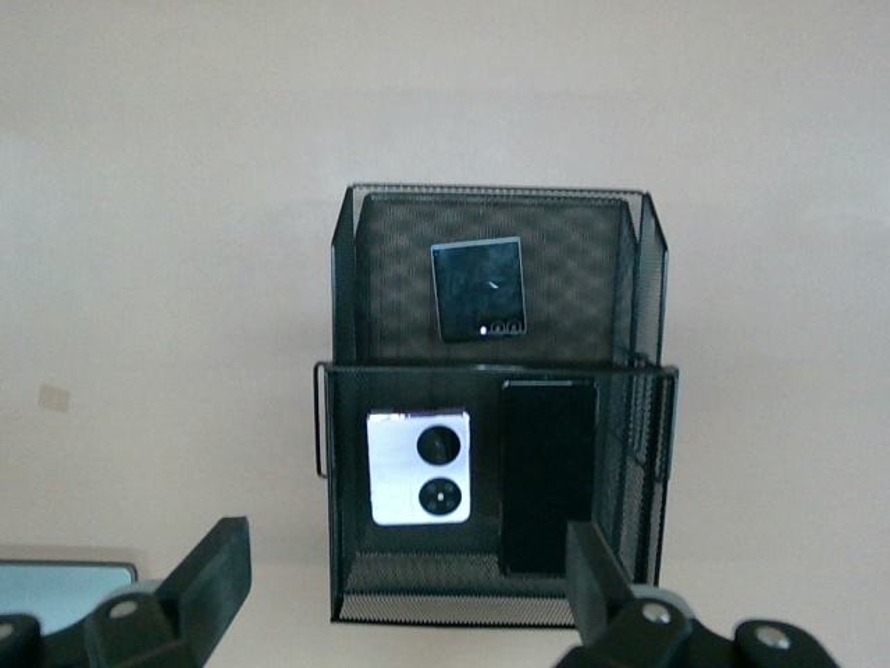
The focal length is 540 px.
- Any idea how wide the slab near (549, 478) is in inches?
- Maybe 2.7 inches.
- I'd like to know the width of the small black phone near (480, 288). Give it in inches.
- I'd estimate 2.8 inches.
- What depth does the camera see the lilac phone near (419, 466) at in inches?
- About 15.5 inches.
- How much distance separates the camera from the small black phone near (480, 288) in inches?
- The small black phone near (480, 288) sits about 17.2 inches away.
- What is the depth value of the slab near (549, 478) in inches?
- Looks like 16.2 inches.
